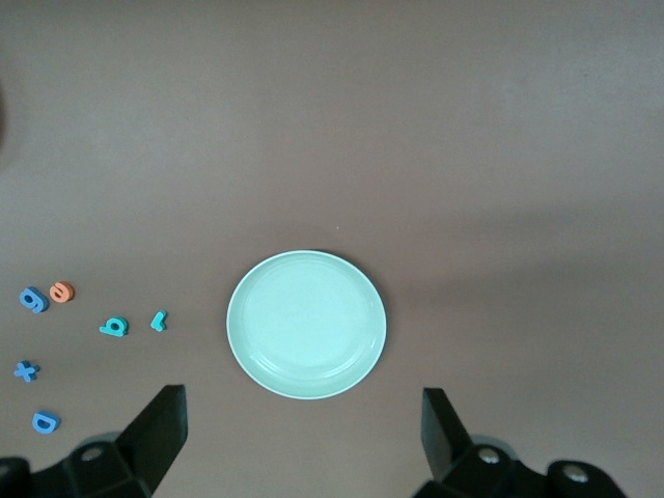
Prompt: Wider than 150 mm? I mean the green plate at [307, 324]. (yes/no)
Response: Yes.

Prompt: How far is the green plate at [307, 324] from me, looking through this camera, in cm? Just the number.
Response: 52.1

